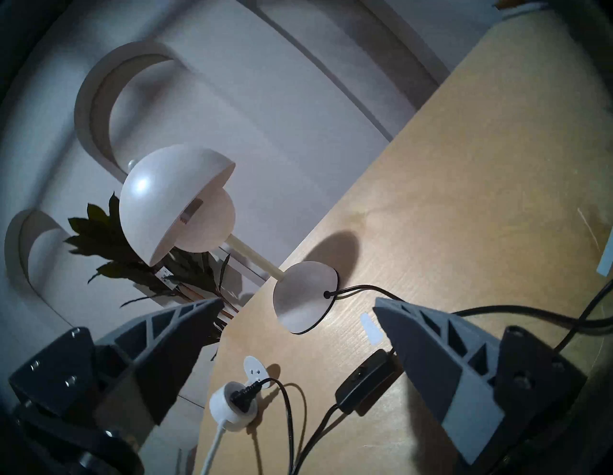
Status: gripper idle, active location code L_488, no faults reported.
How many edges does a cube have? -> Twelve edges
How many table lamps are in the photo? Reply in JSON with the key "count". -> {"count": 1}
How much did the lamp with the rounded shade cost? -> I can't tell what the lamp cost from a photo.
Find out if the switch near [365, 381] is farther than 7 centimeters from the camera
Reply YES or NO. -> YES
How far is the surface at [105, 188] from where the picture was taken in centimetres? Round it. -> Looks like 126 centimeters.
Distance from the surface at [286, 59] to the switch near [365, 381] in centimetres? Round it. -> I'd say 170 centimeters.
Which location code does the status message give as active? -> The active location code is L_488.
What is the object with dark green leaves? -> It is a plant.
